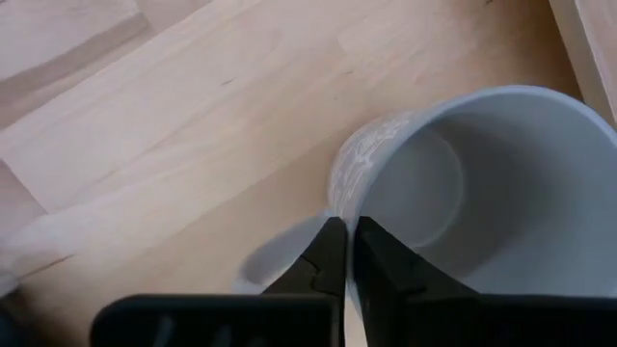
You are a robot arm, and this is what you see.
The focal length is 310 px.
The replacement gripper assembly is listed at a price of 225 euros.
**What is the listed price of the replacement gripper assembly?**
225 euros

**Please report the distance between the lens and the surface at (348, 142). Answer in centimetres. A rough figure will do. Use a full sentence.**
From the look of it, the surface at (348, 142) is 17 cm from the camera.

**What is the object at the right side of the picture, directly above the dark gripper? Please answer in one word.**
Cup

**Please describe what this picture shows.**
A dark gripper is closed on the rim of a pale grey cup above a light wooden surface.

**What is the depth value of the surface at (331, 127) (centimetres)? A rough figure will do. Use a full sentence.**
From where the picture was taken, the surface at (331, 127) is about 17 cm away.

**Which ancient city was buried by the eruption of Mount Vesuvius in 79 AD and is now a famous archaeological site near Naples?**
The city was Pompeii.

**The surface at (375, 24) — depth (centimetres)? A rough figure will do. Use a full sentence.**
The range from the camera to the surface at (375, 24) is 16 cm.

**depth from camera for the point at (270, 260)
Answer in centimetres. A rough figure will do. Use a full sentence.**
The depth of the point at (270, 260) is 18 cm.

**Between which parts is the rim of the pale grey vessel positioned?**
The rim is between the two dark fingers of the gripper.

